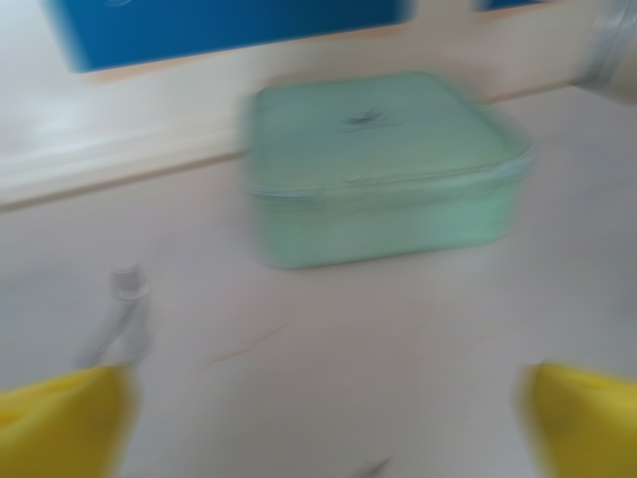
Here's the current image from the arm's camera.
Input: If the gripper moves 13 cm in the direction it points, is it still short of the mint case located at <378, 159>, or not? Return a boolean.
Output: True
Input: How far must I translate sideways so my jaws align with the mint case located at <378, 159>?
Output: Right: 4.8 cm
